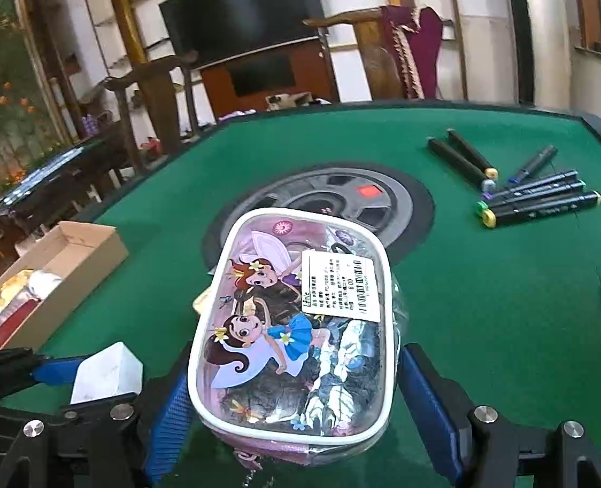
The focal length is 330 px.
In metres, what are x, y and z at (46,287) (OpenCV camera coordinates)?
(-0.274, 0.043, 0.273)

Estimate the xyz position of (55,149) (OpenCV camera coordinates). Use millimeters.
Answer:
(-2472, -997, 2544)

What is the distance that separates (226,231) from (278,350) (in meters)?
0.249

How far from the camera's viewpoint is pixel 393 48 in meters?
1.011

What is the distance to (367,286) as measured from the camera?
0.122 meters

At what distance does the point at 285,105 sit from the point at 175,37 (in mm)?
1123

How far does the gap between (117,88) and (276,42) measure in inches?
66.28

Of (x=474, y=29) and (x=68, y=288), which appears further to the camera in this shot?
(x=474, y=29)

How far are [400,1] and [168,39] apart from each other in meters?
1.873

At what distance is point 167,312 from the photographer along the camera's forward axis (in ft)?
0.829

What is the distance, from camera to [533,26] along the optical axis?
3.540 ft

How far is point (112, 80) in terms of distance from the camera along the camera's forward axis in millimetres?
643

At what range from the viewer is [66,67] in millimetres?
2458

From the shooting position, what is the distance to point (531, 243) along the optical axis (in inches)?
8.54

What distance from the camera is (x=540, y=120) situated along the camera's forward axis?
43.6 cm

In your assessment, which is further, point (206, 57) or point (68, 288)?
point (206, 57)

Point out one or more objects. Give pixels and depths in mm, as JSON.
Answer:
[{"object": "pouch", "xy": [293, 340], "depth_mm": 103}]
